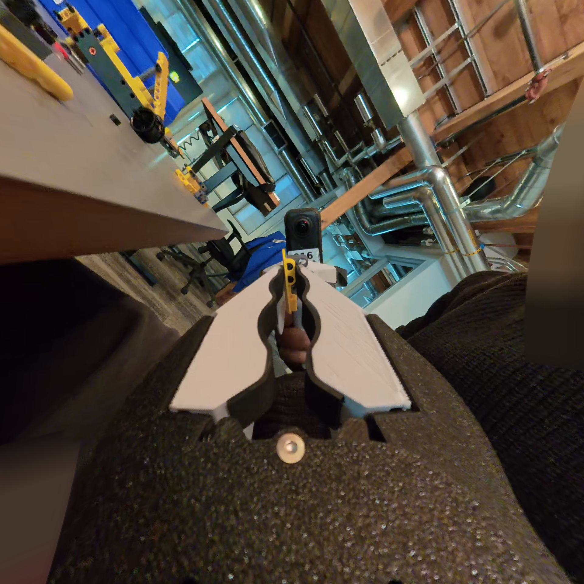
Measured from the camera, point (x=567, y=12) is 67 in away.
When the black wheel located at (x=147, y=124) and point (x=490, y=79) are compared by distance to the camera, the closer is the black wheel located at (x=147, y=124).
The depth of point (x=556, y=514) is 5 in.
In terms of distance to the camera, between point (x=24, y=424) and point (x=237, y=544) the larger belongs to point (x=24, y=424).
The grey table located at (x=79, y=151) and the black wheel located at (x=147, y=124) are 10 in apart.
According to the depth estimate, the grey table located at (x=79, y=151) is 3 in from the camera.
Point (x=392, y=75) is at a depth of 87 in.
